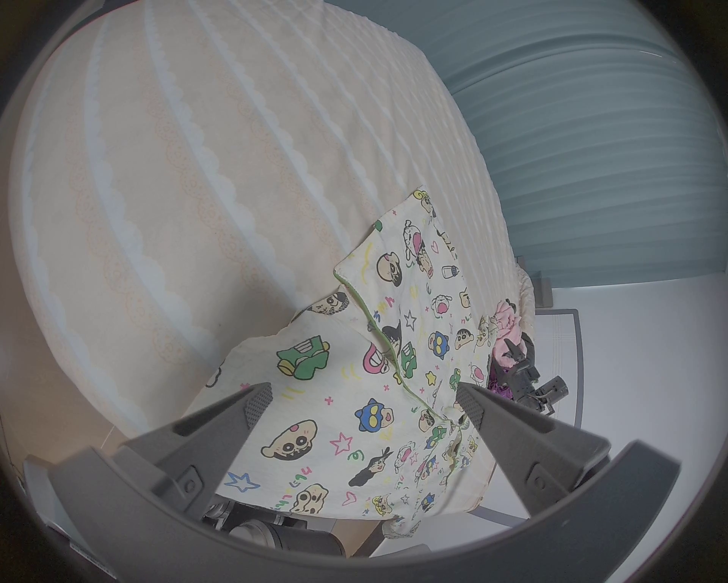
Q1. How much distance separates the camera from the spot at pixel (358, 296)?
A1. About 19.0 cm from the camera.

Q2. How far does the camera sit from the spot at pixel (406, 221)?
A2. It's about 25.4 cm away.

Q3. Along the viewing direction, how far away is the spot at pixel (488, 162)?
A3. Around 105.4 cm.

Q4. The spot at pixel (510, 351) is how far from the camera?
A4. I'd say 54.9 cm.

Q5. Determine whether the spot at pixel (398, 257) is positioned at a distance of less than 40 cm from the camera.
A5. Yes.

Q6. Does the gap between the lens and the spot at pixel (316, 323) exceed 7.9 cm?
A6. Yes.

